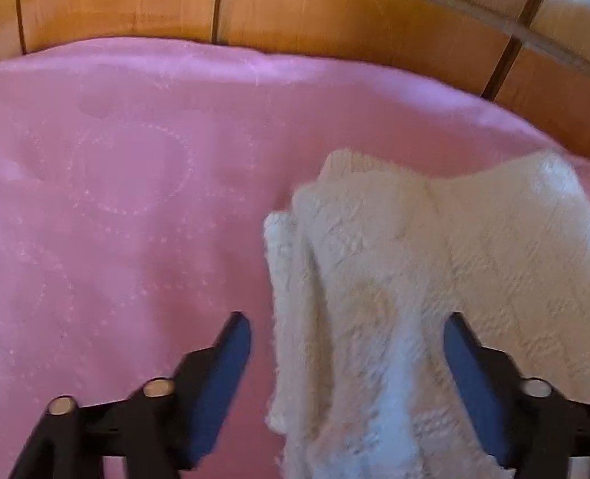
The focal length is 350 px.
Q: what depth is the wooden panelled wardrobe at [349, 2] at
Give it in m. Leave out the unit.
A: 0.387
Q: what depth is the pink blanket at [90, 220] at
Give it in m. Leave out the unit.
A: 0.243
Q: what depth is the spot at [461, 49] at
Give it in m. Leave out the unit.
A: 0.399
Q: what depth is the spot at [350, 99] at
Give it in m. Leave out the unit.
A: 0.386
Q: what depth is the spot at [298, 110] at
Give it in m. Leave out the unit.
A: 0.359
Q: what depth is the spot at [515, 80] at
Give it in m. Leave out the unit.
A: 0.410
